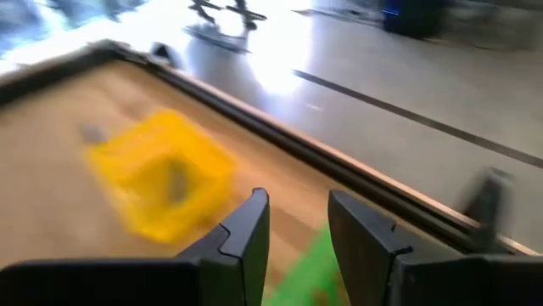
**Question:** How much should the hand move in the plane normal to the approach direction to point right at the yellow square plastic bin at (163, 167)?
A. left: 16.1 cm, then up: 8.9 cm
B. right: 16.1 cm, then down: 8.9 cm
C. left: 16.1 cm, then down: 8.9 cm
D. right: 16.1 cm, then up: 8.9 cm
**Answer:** C. left: 16.1 cm, then down: 8.9 cm

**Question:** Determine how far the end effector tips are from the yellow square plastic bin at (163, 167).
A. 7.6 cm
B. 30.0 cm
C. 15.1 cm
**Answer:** B. 30.0 cm

